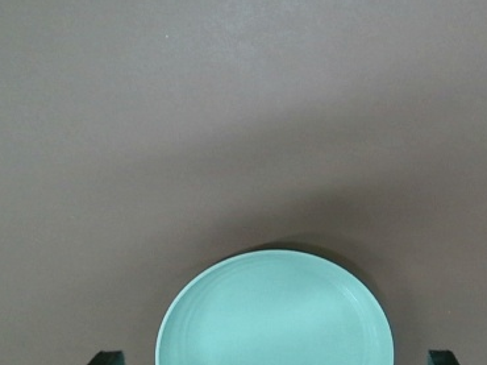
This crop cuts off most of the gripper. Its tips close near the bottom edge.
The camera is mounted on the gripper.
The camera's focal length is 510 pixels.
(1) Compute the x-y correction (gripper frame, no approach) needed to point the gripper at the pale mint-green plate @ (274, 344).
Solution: left 0.020 meters, then down 0.114 meters
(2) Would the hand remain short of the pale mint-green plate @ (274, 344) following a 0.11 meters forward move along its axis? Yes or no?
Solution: yes
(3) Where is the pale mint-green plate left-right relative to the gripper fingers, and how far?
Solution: left 0.020 meters
